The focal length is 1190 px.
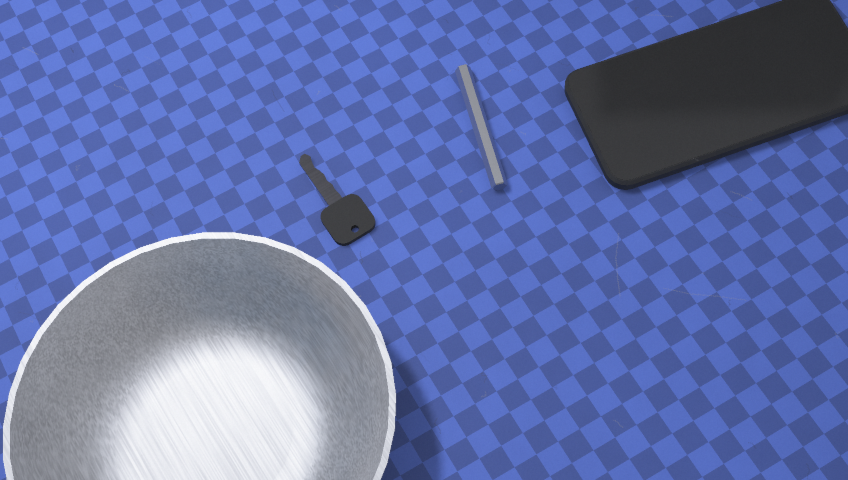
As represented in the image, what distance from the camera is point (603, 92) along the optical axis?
0.613 m

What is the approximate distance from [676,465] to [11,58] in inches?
16.30

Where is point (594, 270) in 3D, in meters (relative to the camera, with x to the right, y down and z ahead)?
(0.083, 0.015, 0.580)

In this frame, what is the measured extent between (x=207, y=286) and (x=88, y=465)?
98 millimetres

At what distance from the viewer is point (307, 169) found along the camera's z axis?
0.611m

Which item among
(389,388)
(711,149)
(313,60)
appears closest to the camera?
(389,388)

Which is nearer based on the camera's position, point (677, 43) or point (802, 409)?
point (802, 409)

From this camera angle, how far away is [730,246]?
0.581 meters

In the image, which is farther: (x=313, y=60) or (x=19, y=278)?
(x=313, y=60)

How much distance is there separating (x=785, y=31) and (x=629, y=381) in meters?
0.210

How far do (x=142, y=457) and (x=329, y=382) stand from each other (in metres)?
0.093

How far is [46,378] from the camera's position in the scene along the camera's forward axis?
1.781 ft

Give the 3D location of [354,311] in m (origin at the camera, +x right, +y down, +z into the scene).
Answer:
(-0.032, 0.032, 0.540)

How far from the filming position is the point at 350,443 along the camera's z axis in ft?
1.753

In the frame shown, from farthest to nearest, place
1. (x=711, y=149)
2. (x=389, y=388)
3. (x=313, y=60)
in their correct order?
(x=313, y=60) → (x=711, y=149) → (x=389, y=388)

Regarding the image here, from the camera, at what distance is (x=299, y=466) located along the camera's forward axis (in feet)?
1.780

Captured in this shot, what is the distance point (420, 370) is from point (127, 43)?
0.252m

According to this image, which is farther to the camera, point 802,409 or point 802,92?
point 802,92

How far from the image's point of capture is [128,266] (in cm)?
55.6

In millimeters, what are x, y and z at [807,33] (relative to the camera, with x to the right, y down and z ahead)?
(200, -108, 621)

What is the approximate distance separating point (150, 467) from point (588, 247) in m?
0.233

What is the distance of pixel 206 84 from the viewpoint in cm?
64.0

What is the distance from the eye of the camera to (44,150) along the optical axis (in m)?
0.629
